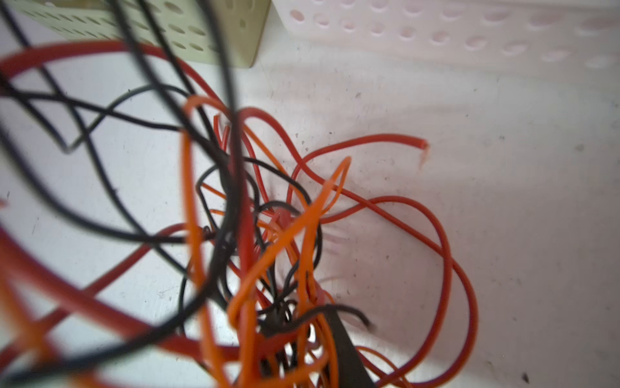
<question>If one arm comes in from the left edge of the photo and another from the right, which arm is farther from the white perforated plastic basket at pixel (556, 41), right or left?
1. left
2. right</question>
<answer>1</answer>
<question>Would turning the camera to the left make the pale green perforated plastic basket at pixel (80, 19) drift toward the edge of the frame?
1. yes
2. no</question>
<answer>2</answer>
